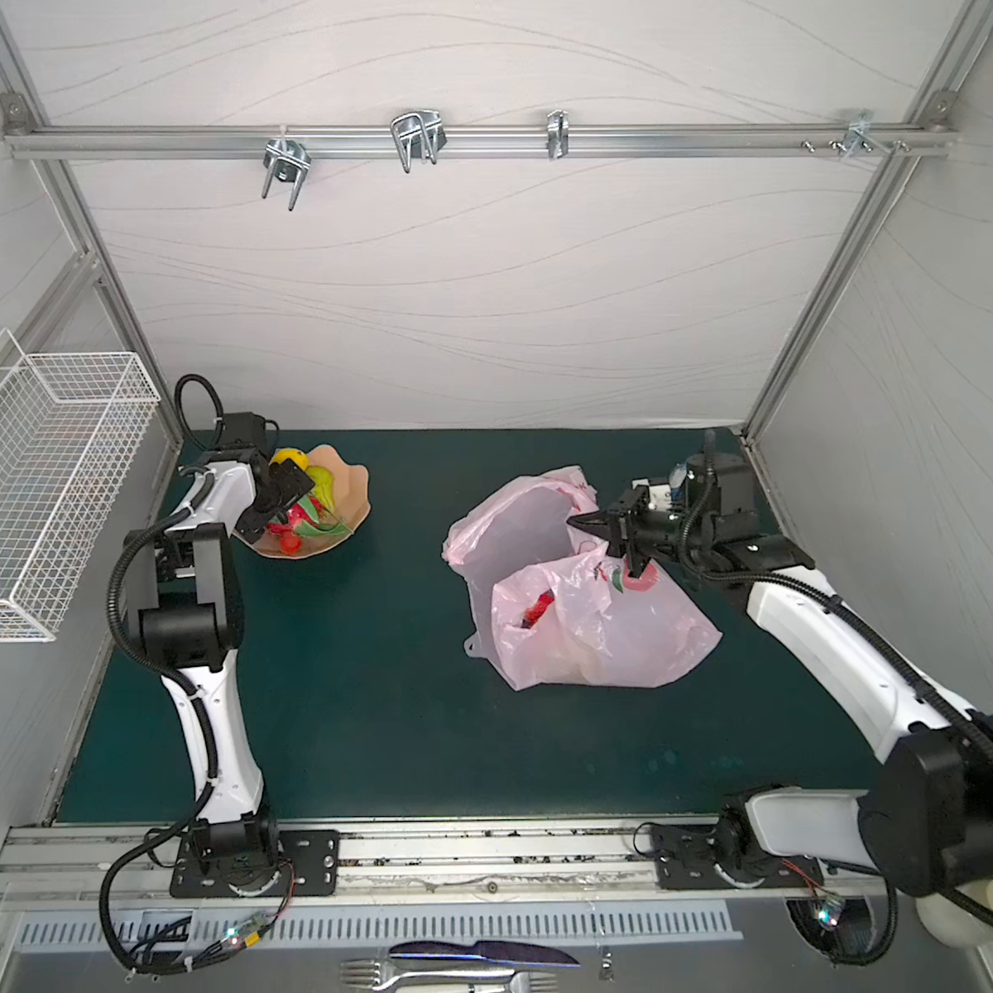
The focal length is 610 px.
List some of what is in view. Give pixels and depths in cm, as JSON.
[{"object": "dark blue knife", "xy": [480, 951], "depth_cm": 69.4}, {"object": "silver fork", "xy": [373, 974], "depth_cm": 66.6}, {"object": "aluminium cross rail", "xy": [20, 142], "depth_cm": 79.6}]
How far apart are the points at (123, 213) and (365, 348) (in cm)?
42.6
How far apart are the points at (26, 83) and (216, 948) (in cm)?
108.6
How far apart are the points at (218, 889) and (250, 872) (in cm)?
8.2
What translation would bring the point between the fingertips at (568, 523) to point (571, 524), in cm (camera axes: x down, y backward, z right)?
0.0, 1.2, 0.1
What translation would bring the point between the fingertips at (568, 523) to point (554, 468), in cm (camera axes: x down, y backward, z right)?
-7.6, -11.7, 0.3
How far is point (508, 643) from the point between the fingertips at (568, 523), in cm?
17.8
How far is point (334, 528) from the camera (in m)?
1.037
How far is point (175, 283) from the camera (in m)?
1.015
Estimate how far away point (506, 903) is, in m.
0.730
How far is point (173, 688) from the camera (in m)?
0.586
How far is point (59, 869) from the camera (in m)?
0.761
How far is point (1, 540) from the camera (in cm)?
68.5
